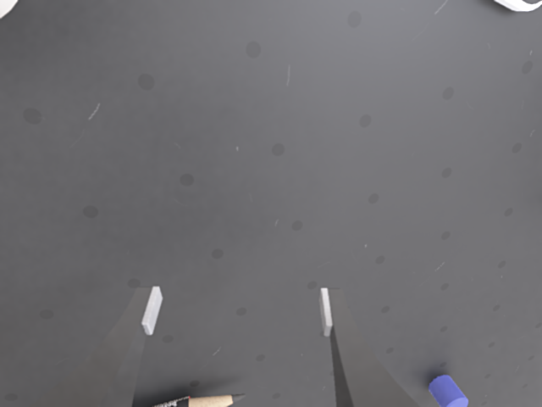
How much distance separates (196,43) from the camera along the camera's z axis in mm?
134

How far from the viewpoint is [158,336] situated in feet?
0.641

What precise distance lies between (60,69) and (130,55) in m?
0.025

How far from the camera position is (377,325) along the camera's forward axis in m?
0.238

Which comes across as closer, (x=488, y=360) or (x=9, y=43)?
(x=9, y=43)

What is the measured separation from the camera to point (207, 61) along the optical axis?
0.138 m

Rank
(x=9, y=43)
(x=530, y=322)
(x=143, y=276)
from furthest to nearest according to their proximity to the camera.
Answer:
(x=530, y=322) > (x=143, y=276) > (x=9, y=43)

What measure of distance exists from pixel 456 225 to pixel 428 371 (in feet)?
0.458

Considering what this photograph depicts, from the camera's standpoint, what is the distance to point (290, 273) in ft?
0.649

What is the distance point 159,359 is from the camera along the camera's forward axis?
8.01 inches

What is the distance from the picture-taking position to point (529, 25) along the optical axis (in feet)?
0.537

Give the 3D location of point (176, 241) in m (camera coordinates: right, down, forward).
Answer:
(-0.046, 0.018, 0.171)

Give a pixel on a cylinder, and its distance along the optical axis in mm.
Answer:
(447,393), 274 mm

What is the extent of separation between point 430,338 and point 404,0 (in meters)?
0.227

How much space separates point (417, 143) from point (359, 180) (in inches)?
1.38

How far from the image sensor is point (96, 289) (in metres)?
0.172

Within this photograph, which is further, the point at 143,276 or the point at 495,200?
the point at 495,200

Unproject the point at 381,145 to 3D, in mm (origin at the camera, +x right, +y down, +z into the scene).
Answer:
(55, -29, 174)
